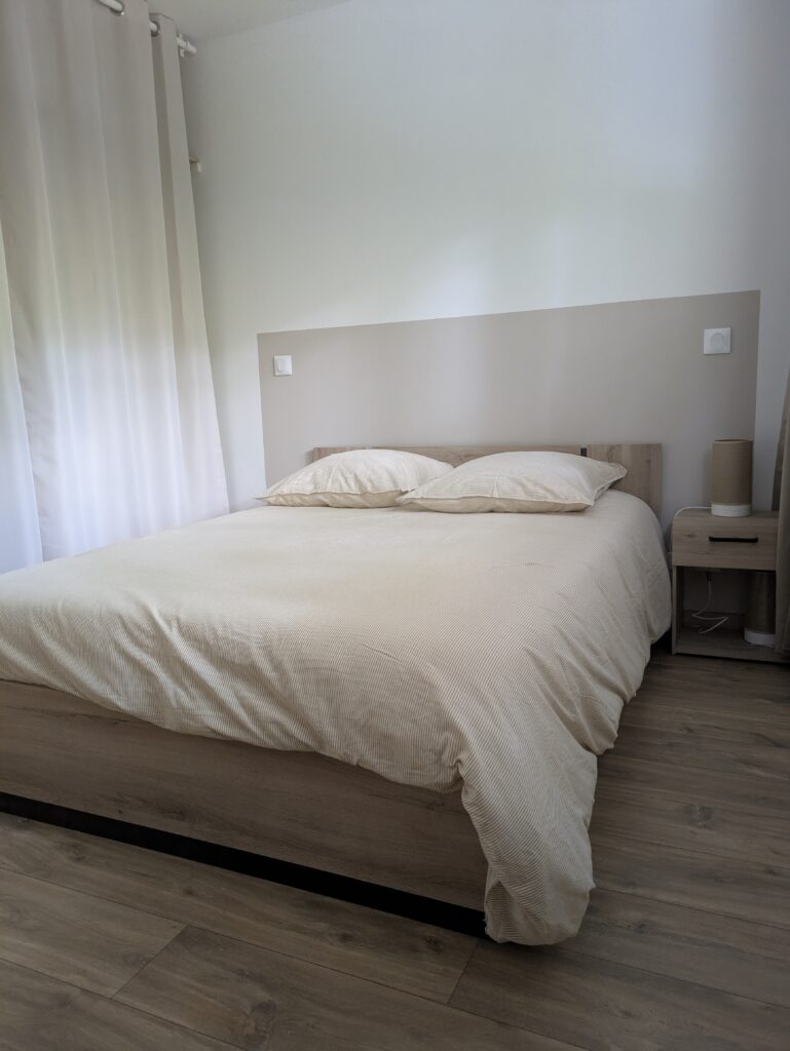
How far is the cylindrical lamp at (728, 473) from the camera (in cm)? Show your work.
Opposite edges: (732, 439), (730, 517)
True size: about 26.4 cm
Size in the image = sqrt((732 - 730)^2 + (517 - 439)^2) = 78 px
Focal length: about 760 px
Depth = focal length * true size / size in the image = 760 * 26.4 / 78 = 257.2 cm
